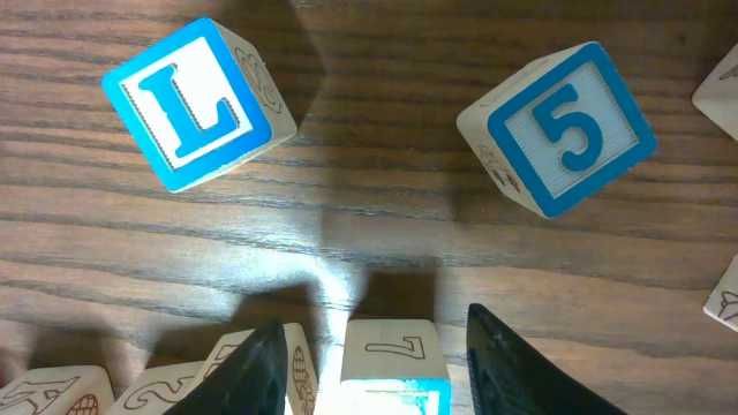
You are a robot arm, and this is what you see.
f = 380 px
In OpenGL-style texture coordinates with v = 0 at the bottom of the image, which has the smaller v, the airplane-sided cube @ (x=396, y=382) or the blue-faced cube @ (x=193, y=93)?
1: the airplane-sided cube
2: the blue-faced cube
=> 1
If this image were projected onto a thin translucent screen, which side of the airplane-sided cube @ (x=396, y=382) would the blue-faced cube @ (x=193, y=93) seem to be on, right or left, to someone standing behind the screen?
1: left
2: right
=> 2
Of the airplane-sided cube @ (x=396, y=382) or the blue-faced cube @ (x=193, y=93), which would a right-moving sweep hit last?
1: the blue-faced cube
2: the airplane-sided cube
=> 2
